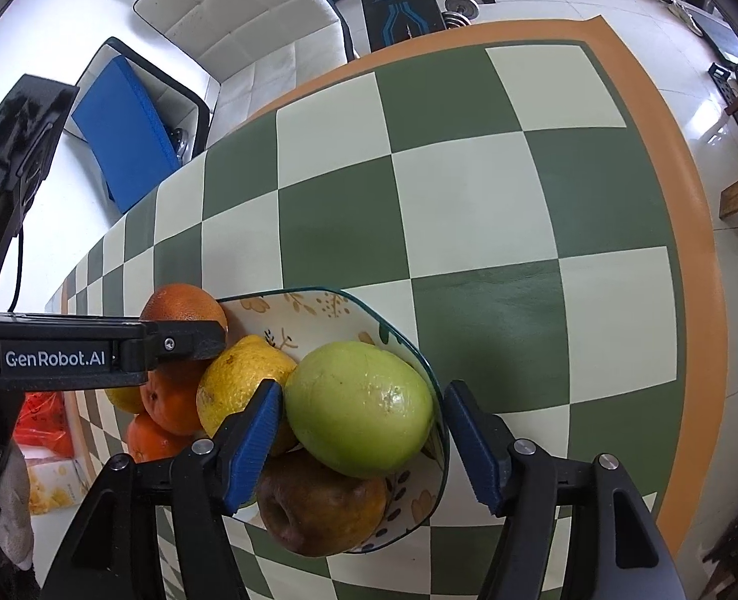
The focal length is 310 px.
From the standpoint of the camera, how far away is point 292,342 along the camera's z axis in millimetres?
169

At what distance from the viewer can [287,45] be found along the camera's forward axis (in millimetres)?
576

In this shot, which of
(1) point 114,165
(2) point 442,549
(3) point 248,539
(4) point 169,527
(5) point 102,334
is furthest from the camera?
(1) point 114,165

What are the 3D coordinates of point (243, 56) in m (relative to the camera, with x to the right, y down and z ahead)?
(-0.329, -0.656, 0.584)

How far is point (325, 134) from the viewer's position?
17.9 cm

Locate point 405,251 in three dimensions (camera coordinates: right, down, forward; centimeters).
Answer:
(1.9, -2.5, 15.9)

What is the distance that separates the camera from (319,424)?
99mm

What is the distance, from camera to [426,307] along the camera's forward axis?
155 mm

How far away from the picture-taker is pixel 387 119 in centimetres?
16.4

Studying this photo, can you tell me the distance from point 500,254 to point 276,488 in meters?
0.152

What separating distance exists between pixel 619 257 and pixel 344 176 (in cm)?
16.1

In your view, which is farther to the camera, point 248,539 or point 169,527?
point 169,527

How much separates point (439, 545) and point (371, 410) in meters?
0.133

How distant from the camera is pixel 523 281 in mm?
138

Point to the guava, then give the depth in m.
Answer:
(360, 407), 0.096 m

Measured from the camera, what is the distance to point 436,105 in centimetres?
15.4

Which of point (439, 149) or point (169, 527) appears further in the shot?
point (169, 527)

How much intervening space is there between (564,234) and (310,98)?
0.187m
